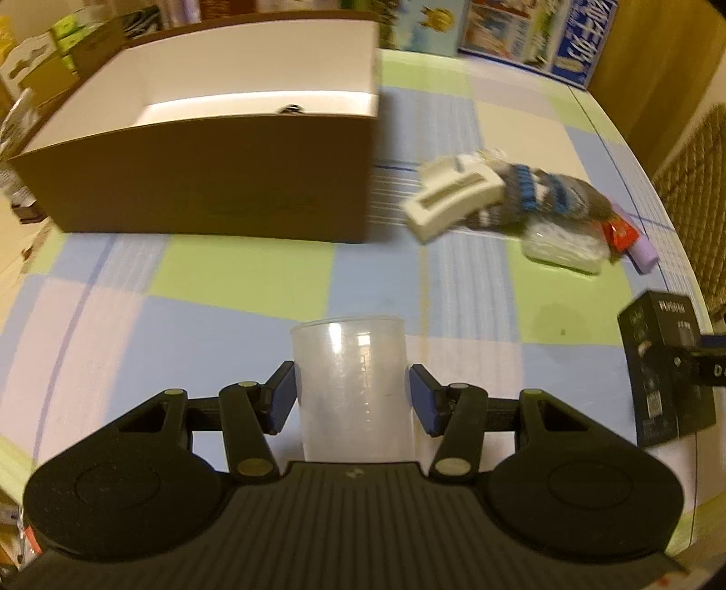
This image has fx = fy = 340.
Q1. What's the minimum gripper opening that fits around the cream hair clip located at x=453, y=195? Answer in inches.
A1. Around 2.2 inches

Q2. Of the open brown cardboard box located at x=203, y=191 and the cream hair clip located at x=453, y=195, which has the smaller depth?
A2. The open brown cardboard box

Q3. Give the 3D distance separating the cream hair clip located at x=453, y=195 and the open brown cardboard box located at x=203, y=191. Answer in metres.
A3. Around 0.187 metres

